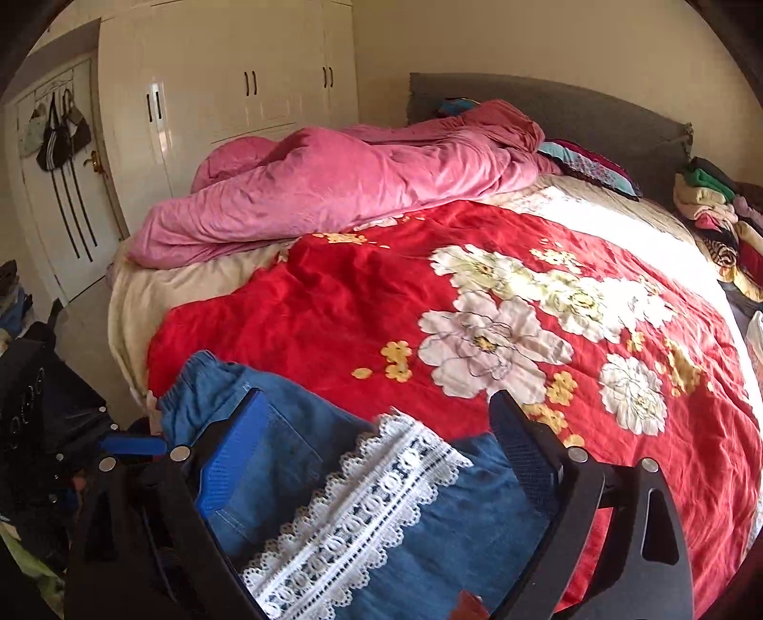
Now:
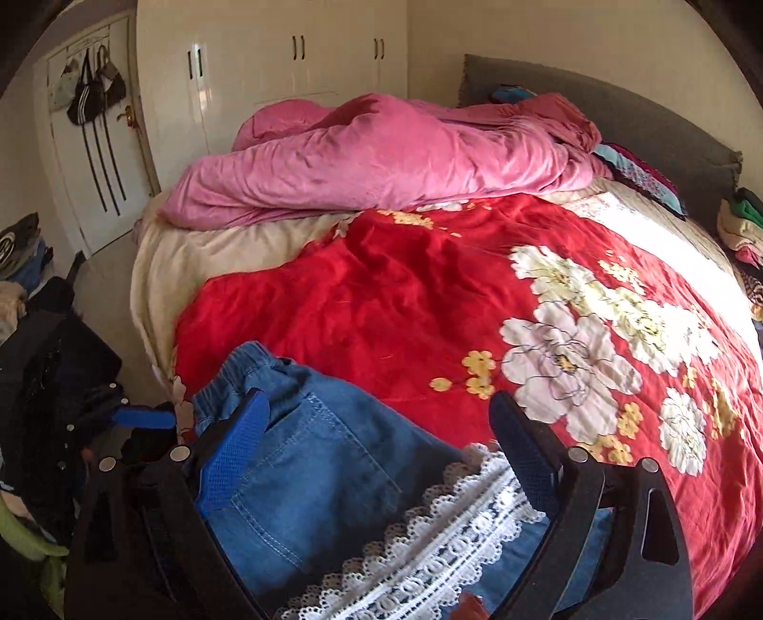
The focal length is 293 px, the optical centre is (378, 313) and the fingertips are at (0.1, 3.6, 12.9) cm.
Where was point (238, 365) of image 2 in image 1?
[192, 368]
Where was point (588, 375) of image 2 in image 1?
[510, 352]
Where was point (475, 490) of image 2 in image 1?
[379, 452]
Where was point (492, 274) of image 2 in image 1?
[412, 275]
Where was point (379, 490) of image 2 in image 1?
[304, 461]
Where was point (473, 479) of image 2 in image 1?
[375, 441]
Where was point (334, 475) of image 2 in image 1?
[270, 454]
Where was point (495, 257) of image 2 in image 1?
[416, 260]
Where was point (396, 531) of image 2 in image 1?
[318, 494]
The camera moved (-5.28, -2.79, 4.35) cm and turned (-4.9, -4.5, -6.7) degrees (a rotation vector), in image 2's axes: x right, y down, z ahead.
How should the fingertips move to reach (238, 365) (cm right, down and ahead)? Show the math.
In image 1: (192, 368)
Lens distortion: large, but it has little effect on this depth
Corrected for the turn = (192, 368) rotated by (4.9, 4.5, 6.7) degrees = (221, 321)
Shift in y = 321 - 365 = -44 px
Pixels from centre = 321 - 313 = 8 px
Depth = (focal length * move down - pixels from centre * move ahead) / shift = (293 * (-2.79) - 8 * 4.35) / (-44) = (-817.47 - 34.8) / (-44) = -852.27 / (-44) = 19.4 cm
Right of the camera: about -10.2 cm
Down from the camera: about 3.8 cm
Offset = (right, down, depth) - fingertips = (-10.2, 3.8, 19.4) - (0.1, 3.6, 12.9) = (-10.3, 0.2, 6.5) cm
Between the fingers? no
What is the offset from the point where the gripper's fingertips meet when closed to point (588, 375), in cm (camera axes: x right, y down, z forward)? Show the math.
In image 1: (510, 352)
Lens distortion: too large to triangulate
Depth: about 23.3 cm
Right of the camera: about 20.9 cm
Down from the camera: about 6.2 cm
Offset = (right, down, depth) - fingertips = (20.9, 6.2, 23.3) - (0.1, 3.6, 12.9) = (20.8, 2.6, 10.4) cm
Between the fingers? no
